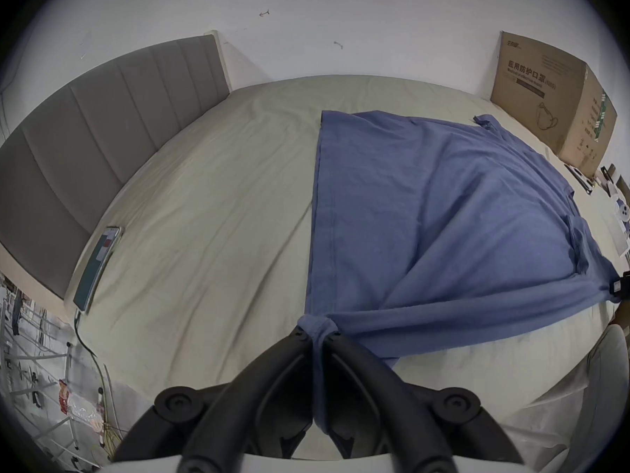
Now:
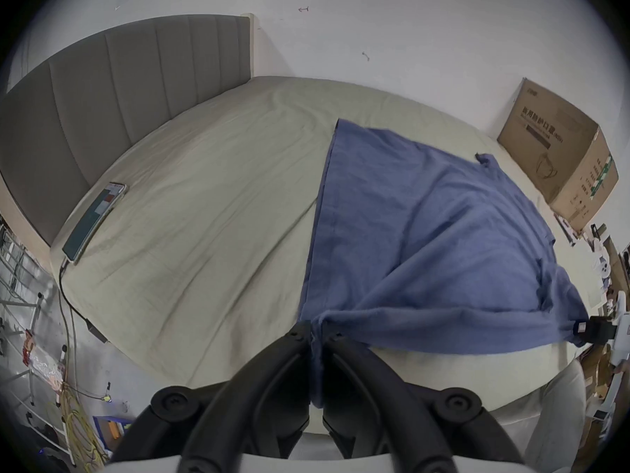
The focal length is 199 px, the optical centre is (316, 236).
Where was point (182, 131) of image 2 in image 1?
[168, 160]
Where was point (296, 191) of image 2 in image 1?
[288, 196]
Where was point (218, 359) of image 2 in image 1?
hidden
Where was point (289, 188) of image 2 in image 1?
[279, 195]
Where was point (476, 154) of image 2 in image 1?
[475, 118]
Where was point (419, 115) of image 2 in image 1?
[406, 91]
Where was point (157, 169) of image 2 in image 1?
[149, 204]
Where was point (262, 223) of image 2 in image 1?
[255, 240]
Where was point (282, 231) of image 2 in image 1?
[278, 244]
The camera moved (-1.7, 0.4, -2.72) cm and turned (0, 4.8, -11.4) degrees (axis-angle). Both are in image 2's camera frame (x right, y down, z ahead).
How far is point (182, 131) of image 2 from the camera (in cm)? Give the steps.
Same point in image 1: (168, 160)
Lens distortion: too large to triangulate
Estimated depth ~ 37.0 cm
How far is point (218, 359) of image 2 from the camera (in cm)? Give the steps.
Same point in image 1: hidden, so can't triangulate
Estimated depth ~ 13.4 cm
